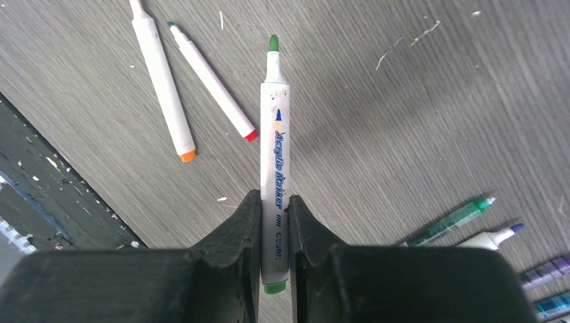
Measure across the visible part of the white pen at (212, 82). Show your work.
True span ≈ 8.7 cm
Edge pixels: (168, 22), (253, 139)
Apparent span = √((253 - 168)² + (139 - 22)²) = 145 px
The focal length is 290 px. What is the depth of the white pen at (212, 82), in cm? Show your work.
Distance from the camera = focal length × true span / apparent span = 290 × 8.7 / 145 = 17.4 cm
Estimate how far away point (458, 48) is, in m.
0.15
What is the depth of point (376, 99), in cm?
17.4
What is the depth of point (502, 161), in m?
0.18
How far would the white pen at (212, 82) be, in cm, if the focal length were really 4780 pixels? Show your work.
Distance from the camera = focal length × true span / apparent span = 4780 × 8.7 / 145 = 286.8 cm
